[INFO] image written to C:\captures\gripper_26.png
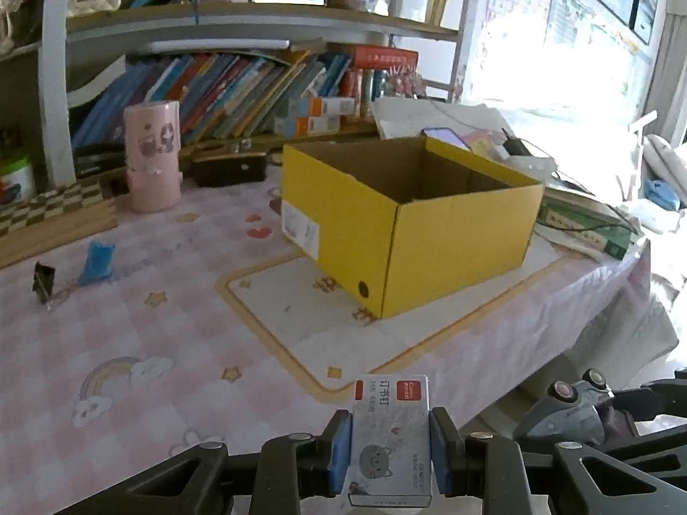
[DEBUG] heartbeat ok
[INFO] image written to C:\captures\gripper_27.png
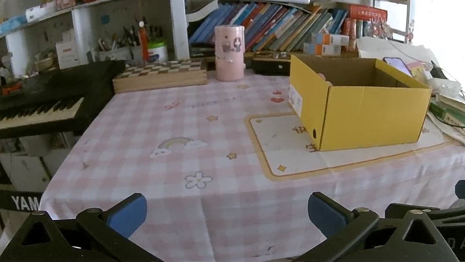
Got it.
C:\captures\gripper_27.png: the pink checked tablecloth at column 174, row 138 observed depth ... 47 cm.
